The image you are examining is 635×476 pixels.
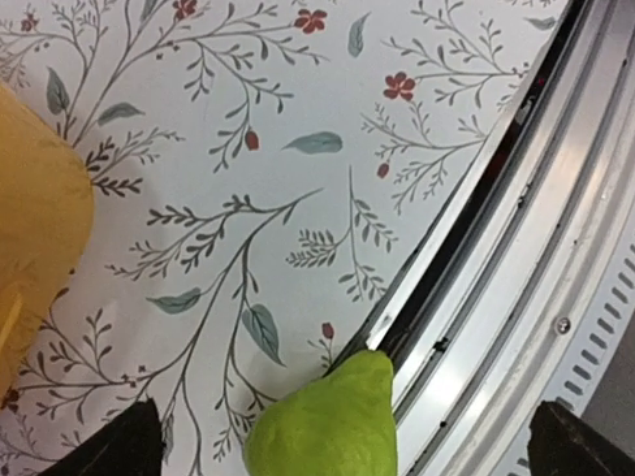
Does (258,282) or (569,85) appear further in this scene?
(569,85)

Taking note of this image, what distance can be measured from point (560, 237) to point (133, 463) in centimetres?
24.3

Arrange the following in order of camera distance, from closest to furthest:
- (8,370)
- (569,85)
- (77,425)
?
(8,370), (77,425), (569,85)

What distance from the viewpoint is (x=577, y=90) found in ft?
0.803

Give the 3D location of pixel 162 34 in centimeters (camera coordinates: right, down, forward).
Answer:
(-8.9, -11.2, 22.0)

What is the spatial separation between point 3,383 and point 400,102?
0.256m

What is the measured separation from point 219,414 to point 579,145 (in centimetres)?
26.2

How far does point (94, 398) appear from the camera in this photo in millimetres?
208

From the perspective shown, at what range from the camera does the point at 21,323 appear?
0.165m

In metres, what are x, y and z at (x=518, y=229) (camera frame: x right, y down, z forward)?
(0.113, -0.004, 0.233)

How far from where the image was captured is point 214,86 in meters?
0.222

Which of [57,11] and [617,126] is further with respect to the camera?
[617,126]

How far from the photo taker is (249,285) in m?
0.219

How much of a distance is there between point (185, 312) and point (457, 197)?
0.508ft

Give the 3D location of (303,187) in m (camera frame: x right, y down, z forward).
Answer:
(-0.007, -0.025, 0.224)

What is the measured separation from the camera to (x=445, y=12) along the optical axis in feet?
0.777

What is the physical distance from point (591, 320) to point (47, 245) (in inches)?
11.50

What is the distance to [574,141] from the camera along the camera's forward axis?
240mm

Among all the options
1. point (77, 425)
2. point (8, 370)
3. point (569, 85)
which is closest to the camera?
point (8, 370)

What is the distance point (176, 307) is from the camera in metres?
0.215

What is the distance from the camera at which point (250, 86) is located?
22.3 cm

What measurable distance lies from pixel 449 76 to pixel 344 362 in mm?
167

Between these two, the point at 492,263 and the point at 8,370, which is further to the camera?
the point at 492,263
